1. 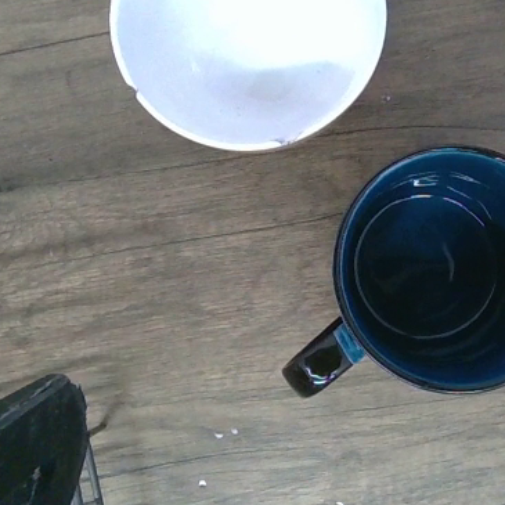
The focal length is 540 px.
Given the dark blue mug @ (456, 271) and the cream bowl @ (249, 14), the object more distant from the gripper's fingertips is the cream bowl.
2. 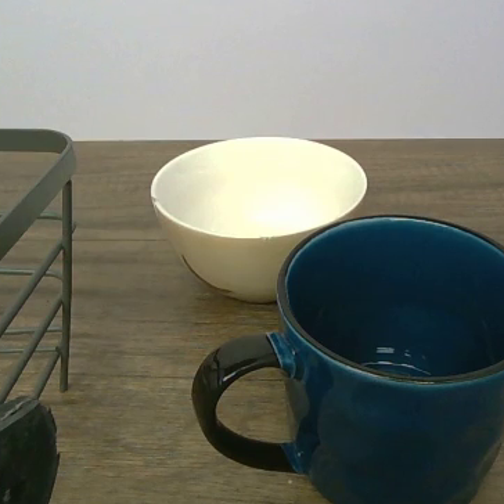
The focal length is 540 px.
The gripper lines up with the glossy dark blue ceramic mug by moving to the right.
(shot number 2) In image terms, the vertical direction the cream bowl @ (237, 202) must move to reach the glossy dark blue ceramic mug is down.
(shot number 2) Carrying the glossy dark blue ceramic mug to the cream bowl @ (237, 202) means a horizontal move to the left in the frame.
